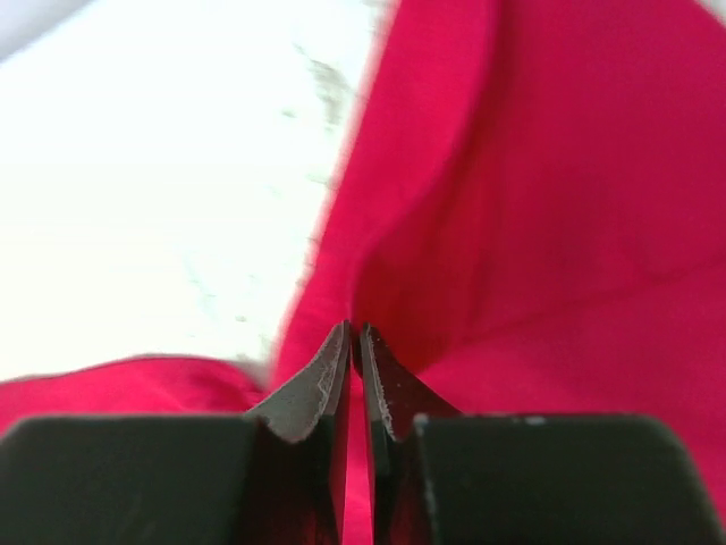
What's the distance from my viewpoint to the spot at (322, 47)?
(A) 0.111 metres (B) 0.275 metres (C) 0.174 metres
C
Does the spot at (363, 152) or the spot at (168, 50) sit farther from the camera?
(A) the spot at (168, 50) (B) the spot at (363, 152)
A
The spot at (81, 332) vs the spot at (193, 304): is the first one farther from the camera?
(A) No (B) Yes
B
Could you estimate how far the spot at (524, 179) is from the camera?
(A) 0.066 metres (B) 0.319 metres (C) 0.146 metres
C
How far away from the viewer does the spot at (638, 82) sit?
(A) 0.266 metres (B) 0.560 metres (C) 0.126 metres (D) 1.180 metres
C
